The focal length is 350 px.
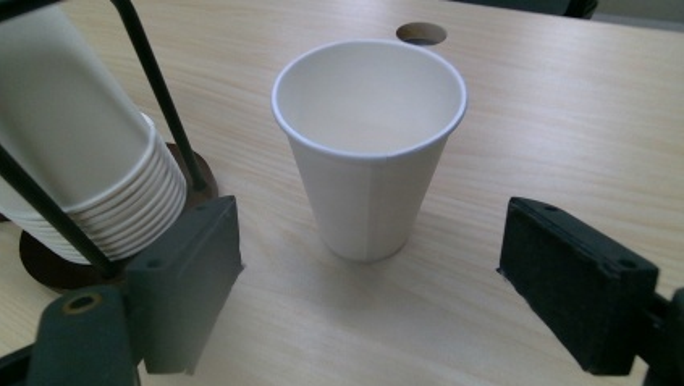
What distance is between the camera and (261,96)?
0.29 m

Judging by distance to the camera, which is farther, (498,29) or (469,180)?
(498,29)

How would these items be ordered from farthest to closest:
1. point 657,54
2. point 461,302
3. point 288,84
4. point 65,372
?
point 657,54 → point 461,302 → point 288,84 → point 65,372

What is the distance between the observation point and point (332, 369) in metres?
0.15

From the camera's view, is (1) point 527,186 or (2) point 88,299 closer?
(2) point 88,299

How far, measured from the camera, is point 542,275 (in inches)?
3.20

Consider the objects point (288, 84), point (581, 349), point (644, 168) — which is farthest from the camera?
point (644, 168)

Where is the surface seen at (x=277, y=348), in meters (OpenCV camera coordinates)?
(-0.029, 0.071, 0.160)

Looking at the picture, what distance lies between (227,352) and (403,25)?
33.4cm

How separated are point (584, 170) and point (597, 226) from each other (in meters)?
0.04

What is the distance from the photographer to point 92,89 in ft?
0.46

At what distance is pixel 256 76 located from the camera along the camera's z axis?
30.6 cm

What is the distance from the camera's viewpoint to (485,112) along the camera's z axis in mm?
264

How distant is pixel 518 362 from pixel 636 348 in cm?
9.8

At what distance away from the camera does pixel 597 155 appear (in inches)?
9.07

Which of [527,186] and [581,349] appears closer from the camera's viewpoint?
[581,349]

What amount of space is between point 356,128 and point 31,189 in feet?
0.46

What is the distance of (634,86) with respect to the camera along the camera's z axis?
0.28 metres

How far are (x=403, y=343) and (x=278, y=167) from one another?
0.13 metres

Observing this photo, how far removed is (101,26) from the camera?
0.38 metres

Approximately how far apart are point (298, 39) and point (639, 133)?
0.955 feet

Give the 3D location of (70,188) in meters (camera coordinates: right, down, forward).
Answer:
(-0.112, -0.002, 0.144)

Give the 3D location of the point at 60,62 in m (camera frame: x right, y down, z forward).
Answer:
(-0.104, -0.048, 0.128)
